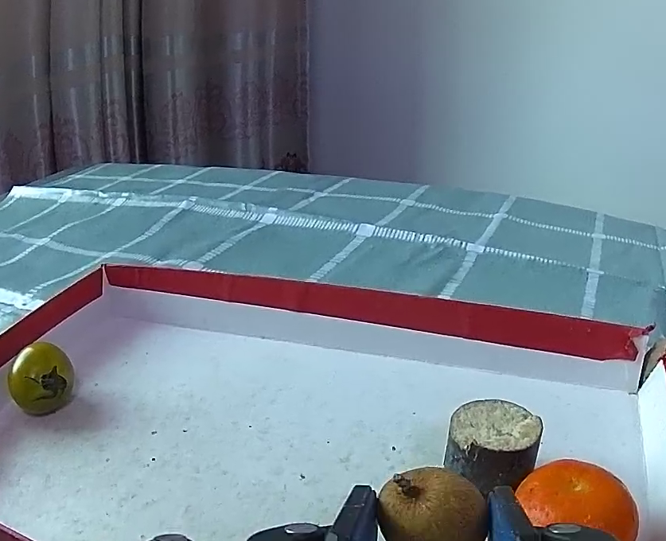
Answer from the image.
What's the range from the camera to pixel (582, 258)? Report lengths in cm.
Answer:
43.7
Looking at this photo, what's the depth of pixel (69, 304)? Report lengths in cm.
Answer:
31.9
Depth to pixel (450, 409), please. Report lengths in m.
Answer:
0.258
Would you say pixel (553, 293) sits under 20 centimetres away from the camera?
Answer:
Nope
